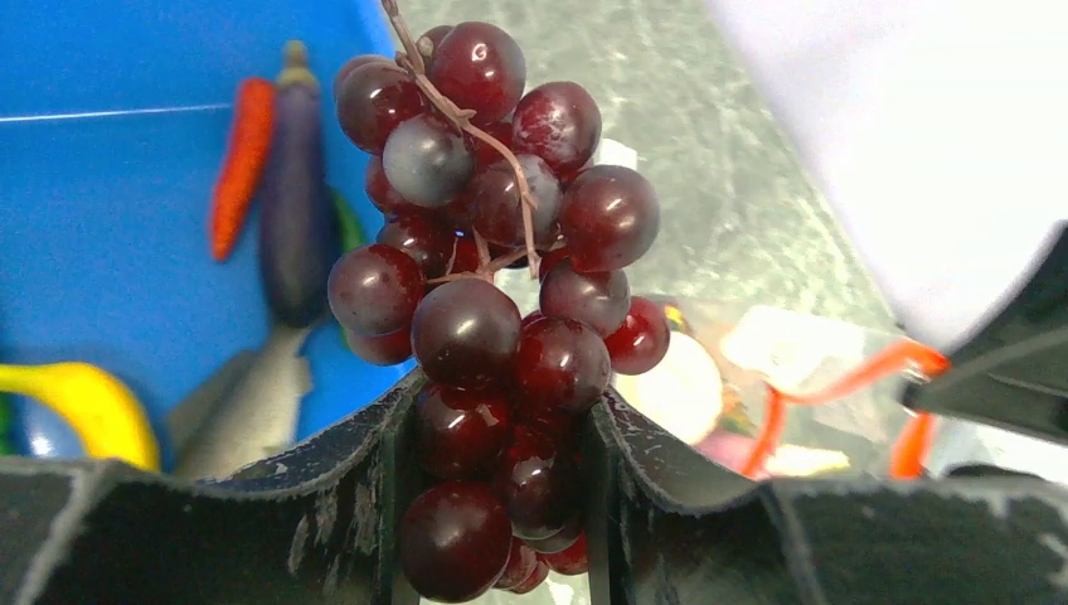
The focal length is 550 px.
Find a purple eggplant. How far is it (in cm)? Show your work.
Location: (299, 217)
Edge pixels: (299, 43), (299, 327)
Span in pixels = 327 - 43 = 284 px
Actual span ≈ 20.8 cm
Distance = focal length · actual span / span in pixels = 550 · 20.8 / 284 = 40.3 cm
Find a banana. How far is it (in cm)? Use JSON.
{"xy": [79, 391], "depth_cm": 30.2}
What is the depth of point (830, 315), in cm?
67.4
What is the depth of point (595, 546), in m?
0.098
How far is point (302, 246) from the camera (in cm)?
36.8
